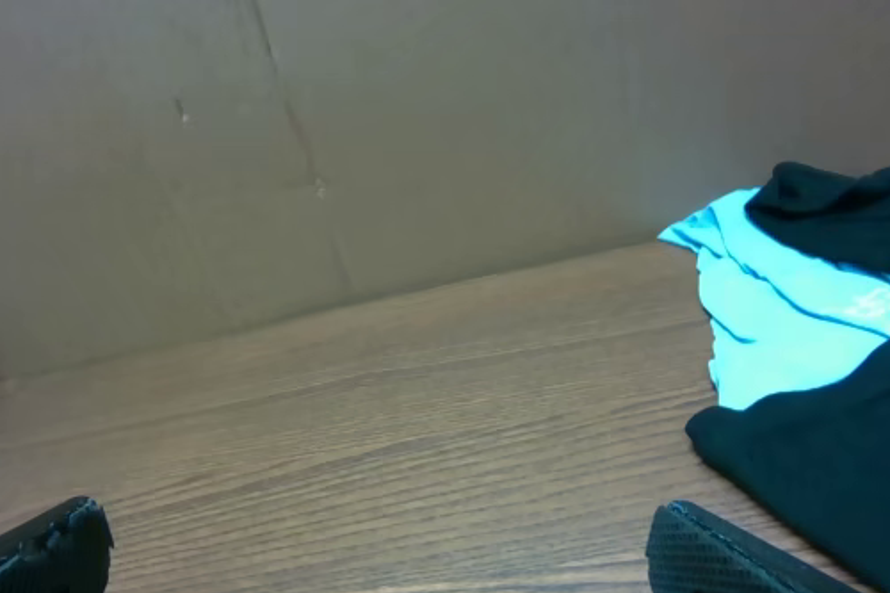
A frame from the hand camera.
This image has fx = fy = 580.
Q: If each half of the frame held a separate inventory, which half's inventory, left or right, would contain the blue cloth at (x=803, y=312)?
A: Right
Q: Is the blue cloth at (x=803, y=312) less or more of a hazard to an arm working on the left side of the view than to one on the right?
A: Less
